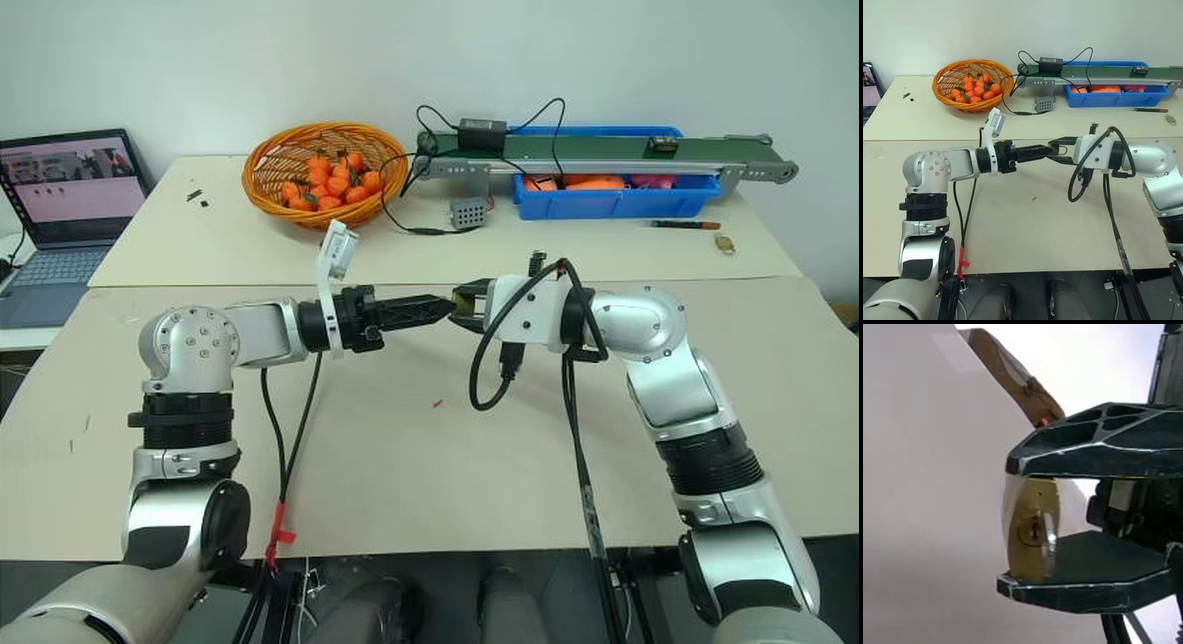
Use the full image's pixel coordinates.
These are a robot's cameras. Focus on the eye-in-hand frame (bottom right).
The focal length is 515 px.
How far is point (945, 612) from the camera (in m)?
0.321
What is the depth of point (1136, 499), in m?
0.163
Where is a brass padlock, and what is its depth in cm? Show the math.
Position in the image: (1035, 531)
Edges: (1003, 528), (1058, 528)
Size in the image = 1058 - 1003 = 55 px
True size ≈ 1.2 cm
Depth = focal length * true size / size in the image = 515 * 1.2 / 55 = 11.2 cm
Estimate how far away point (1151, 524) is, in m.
0.162
